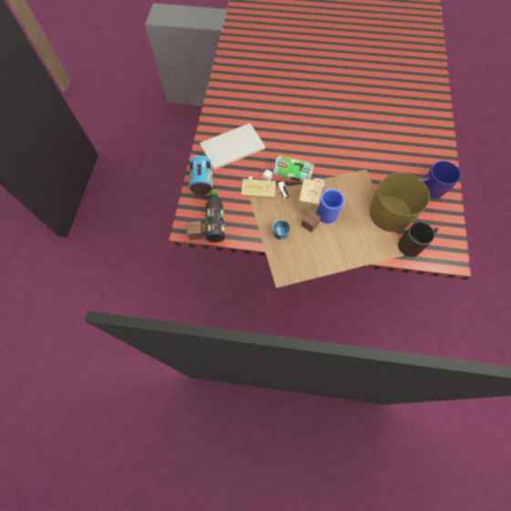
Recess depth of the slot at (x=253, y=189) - 0.009 m
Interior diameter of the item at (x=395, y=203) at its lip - 0.148 m
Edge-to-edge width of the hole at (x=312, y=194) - 0.030 m
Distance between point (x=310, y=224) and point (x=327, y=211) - 0.064 m
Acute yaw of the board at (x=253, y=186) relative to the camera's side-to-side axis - 5°
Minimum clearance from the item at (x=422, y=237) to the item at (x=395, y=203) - 0.011 m
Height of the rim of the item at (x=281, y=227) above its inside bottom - 0.037 m
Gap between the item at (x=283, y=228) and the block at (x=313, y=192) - 0.066 m
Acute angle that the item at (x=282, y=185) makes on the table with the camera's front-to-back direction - 18°
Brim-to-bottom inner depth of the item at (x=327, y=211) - 0.090 m
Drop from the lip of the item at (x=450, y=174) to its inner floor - 0.083 m
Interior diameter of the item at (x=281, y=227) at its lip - 0.049 m
